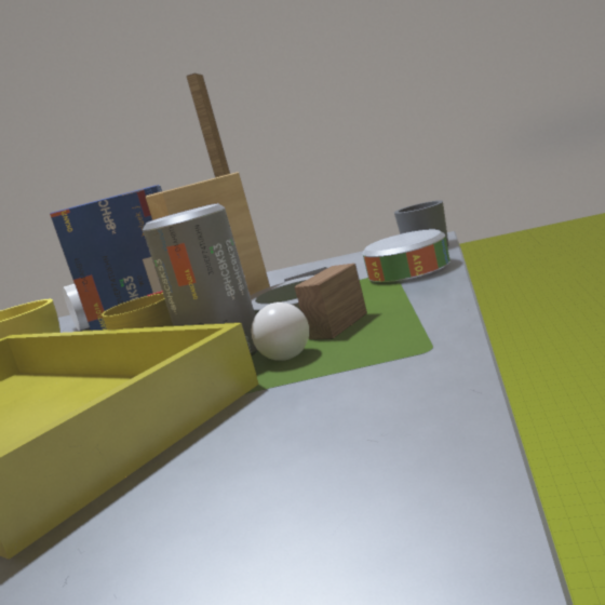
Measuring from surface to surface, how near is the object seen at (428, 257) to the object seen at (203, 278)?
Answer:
Around 15.1 centimetres
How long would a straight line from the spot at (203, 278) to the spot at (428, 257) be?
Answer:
Around 23.4 centimetres
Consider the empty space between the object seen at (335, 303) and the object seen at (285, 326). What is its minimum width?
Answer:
Around 1.5 centimetres
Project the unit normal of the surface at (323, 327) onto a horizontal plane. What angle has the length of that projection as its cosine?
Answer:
Around 0 degrees
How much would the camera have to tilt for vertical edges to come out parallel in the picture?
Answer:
Around 13 degrees
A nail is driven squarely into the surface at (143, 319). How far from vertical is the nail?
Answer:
Around 89 degrees
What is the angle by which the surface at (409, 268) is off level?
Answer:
Around 90 degrees
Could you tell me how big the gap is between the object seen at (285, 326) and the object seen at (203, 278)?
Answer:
Around 1.5 centimetres
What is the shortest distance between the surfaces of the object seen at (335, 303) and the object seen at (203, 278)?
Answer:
Around 3.8 centimetres
